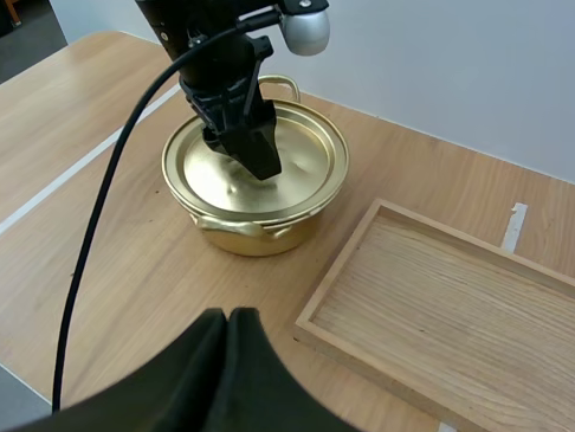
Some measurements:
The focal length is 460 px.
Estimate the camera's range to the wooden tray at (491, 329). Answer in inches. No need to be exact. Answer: 15 in
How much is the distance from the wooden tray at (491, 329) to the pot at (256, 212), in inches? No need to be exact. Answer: 8 in
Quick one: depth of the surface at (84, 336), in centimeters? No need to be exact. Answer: 38 cm
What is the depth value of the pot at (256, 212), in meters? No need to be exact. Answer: 0.38 m
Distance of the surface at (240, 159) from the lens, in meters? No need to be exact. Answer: 0.35 m
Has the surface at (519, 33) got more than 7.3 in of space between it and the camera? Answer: yes
